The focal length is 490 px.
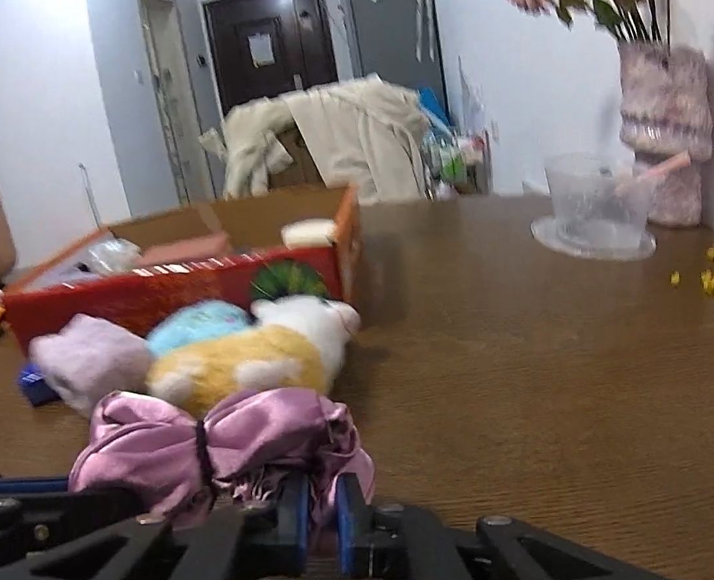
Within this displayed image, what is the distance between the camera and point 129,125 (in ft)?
9.132

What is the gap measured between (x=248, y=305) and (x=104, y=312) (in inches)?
5.04

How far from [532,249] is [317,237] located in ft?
0.728

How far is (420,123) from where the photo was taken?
44.66 inches

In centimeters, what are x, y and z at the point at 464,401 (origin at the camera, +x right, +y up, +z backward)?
(6.2, -6.3, -27.2)

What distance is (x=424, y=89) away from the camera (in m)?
2.825

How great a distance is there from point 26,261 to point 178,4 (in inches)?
101.38

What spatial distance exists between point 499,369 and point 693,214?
17.64 inches

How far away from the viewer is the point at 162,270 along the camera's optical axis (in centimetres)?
34.8

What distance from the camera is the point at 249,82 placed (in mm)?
4420

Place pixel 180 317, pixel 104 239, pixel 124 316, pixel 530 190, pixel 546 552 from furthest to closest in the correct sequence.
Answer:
pixel 530 190 → pixel 104 239 → pixel 124 316 → pixel 180 317 → pixel 546 552

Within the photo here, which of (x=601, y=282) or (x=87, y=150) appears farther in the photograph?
(x=87, y=150)

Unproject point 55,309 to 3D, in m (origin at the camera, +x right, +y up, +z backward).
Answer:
(-0.261, -0.008, -0.370)

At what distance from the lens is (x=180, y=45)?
3.661m

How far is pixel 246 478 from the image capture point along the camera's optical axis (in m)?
0.138

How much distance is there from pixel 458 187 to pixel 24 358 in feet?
6.147

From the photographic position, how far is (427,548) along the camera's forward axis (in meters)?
0.078

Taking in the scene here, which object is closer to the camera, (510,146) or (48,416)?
(48,416)

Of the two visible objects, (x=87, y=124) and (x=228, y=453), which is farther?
(x=87, y=124)

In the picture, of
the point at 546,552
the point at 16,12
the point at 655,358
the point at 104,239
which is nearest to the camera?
the point at 546,552

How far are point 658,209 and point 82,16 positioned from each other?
2998mm

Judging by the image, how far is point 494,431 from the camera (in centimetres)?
24.5

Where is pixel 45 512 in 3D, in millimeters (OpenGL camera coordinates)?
(-89, -60, -108)
